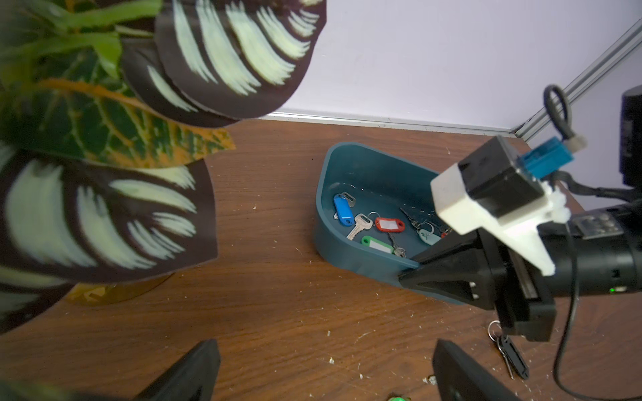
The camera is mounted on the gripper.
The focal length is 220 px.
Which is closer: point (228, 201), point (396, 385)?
Point (396, 385)
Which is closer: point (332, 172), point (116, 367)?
Point (116, 367)
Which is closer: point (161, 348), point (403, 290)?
Point (161, 348)
